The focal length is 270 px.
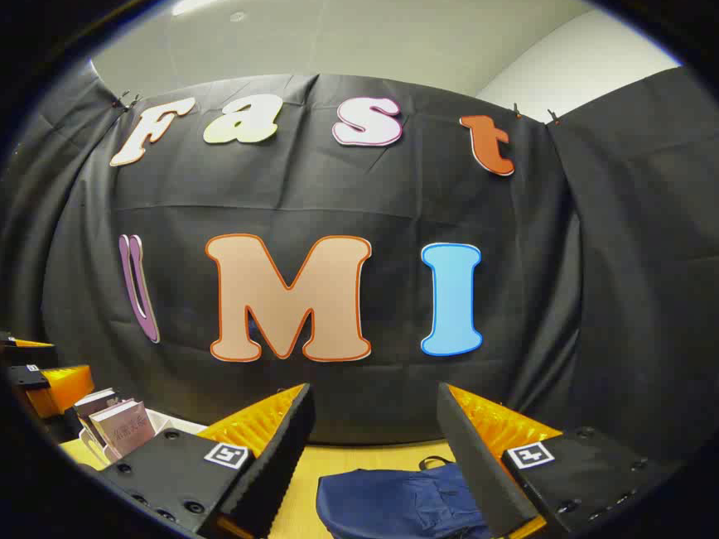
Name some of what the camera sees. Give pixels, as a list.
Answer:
- table [301,528]
- schoolbag [394,507]
- books [118,425]
- bookshelf [171,422]

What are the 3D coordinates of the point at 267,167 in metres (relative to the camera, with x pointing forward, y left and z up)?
(0.658, 0.262, 0.320)

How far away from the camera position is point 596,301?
54.8 centimetres

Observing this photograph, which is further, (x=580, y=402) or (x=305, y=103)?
(x=305, y=103)

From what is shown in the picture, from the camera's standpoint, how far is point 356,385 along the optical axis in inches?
23.60

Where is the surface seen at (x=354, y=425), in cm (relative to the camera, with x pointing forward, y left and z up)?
(59.8, 2.4, -47.3)

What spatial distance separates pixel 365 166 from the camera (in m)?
0.687

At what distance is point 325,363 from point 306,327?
10.9 cm

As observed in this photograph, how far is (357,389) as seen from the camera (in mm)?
598

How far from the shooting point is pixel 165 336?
56.1 cm

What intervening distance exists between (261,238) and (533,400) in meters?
0.934

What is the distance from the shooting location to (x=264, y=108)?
67.4cm

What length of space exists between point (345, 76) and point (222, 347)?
1.096 metres

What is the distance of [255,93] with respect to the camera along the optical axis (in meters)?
0.670

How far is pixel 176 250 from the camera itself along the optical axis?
58.5cm

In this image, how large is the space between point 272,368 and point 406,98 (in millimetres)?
1049
